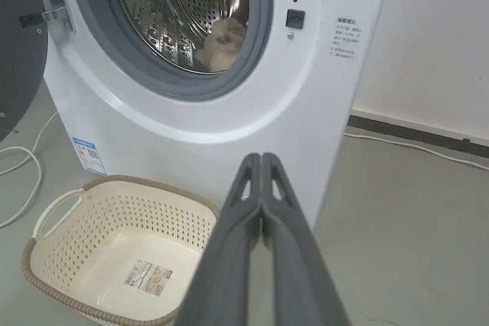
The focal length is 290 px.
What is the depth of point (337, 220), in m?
0.721
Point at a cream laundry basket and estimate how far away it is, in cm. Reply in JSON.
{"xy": [110, 263], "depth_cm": 60.1}
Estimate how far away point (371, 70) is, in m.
0.886
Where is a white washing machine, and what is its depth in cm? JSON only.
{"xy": [190, 106], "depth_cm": 52.5}
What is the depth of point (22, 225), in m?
0.662
